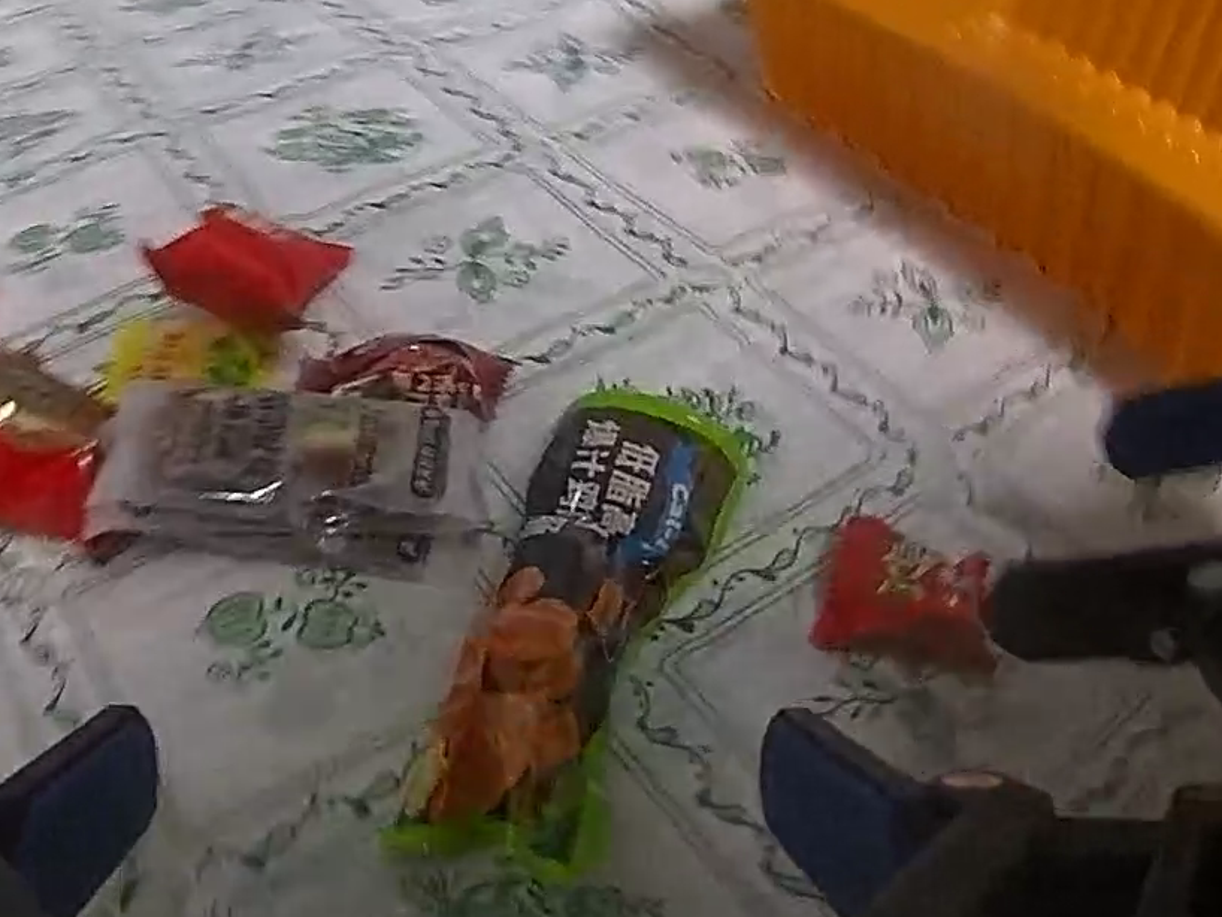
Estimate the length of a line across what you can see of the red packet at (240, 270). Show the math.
Actual size ≈ 3.0 cm
Edge pixels: (223, 320), (260, 217)
Apparent size = sqrt((260 - 223)^2 + (320 - 217)^2) = 109 px
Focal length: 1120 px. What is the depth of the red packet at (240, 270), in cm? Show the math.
Distance = focal length * actual size / apparent size = 1120 * 3.0 / 109 = 30.8 cm
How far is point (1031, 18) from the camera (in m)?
0.439
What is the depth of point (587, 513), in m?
0.239
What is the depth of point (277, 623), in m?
0.238
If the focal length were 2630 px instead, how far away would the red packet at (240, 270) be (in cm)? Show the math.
Distance = focal length * actual size / apparent size = 2630 * 3.0 / 109 = 72.4 cm
